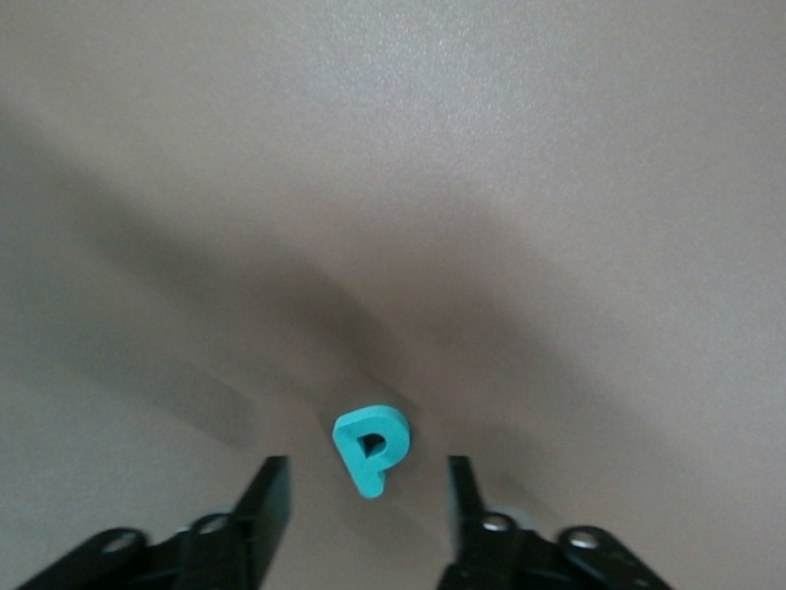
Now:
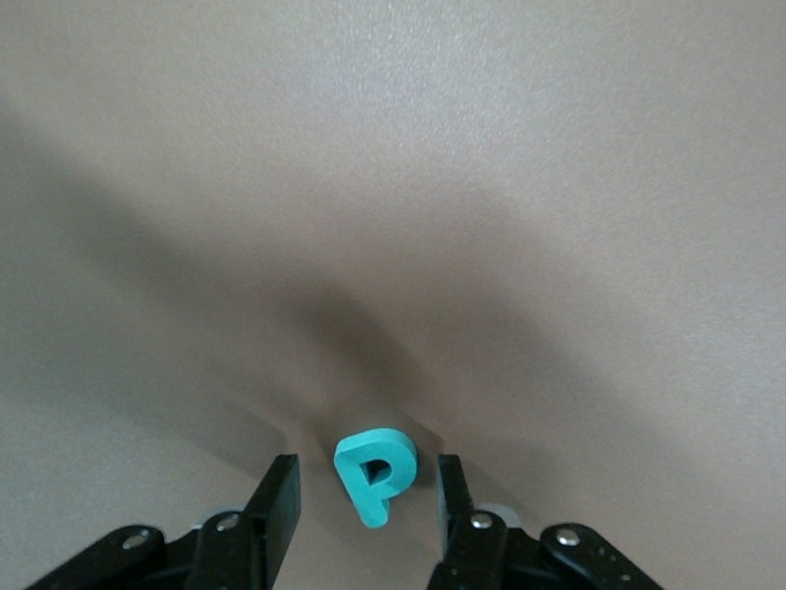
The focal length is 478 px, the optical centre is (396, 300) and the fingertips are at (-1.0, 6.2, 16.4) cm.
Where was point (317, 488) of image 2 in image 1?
[316, 461]
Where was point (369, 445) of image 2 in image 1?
[365, 420]
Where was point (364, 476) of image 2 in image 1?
[361, 449]
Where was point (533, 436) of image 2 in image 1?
[524, 426]
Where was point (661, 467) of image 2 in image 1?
[653, 462]
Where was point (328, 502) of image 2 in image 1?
[326, 473]
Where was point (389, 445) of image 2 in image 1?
[384, 420]
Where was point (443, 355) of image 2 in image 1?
[435, 345]
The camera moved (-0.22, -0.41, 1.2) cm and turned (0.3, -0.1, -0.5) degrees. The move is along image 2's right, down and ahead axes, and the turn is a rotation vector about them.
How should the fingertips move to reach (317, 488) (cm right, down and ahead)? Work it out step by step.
In image 1: (316, 461)
Lens distortion: small
Without the rotation = (316, 461) rotated by (-0.3, 0.1, 0.5) degrees = (315, 463)
Shift in y = 463 - 488 = -25 px
Pixels from centre = 463 - 300 = 163 px
Depth = (focal length * move down - pixels from centre * move ahead) / shift = (478 * (-0.41) - 163 * 1.2) / (-25) = (-195.98 - 195.6) / (-25) = -391.58 / (-25) = 15.7 cm
Right of the camera = (x - centre x) * depth / focal length = (317 - 396) * 15.7 / 478 = -2.6 cm
Down from the camera = (y - centre y) * depth / focal length = (488 - 300) * 15.7 / 478 = 6.2 cm
Offset = (right, down, depth) - fingertips = (-2.6, 6.2, 15.7) - (-1.0, 6.2, 16.4) = (-1.6, 0.0, -0.7) cm
Between the fingers? yes
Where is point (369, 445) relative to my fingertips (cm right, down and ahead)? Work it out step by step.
In image 1: (365, 420)
Lens distortion: small
Without the rotation = (365, 420) rotated by (-0.3, 0.1, 0.5) degrees = (365, 422)
Shift in y = 422 - 445 = -23 px
Pixels from centre = 422 - 300 = 122 px
Depth = (focal length * move down - pixels from centre * move ahead) / shift = (478 * (-0.41) - 122 * 1.2) / (-23) = (-195.98 - 146.4) / (-23) = -342.38 / (-23) = 14.9 cm
Right of the camera = (x - centre x) * depth / focal length = (369 - 396) * 14.9 / 478 = -0.8 cm
Down from the camera = (y - centre y) * depth / focal length = (445 - 300) * 14.9 / 478 = 4.5 cm
Offset = (right, down, depth) - fingertips = (-0.8, 4.5, 14.9) - (-1.0, 6.2, 16.4) = (0.2, -1.7, -1.5) cm
Between the fingers? no
